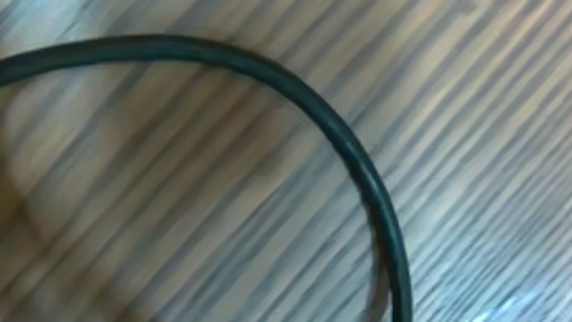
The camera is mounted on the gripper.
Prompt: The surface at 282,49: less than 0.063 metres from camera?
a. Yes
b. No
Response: b.

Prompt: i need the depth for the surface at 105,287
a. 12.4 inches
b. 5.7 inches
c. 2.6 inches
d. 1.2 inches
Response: b.

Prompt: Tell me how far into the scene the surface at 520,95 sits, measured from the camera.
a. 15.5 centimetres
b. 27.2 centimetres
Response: a.

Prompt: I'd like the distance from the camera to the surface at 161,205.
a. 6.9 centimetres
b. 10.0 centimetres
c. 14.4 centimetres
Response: c.

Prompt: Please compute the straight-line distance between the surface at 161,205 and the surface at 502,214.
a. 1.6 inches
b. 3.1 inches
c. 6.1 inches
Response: b.

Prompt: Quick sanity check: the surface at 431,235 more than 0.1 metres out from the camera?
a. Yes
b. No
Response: a.

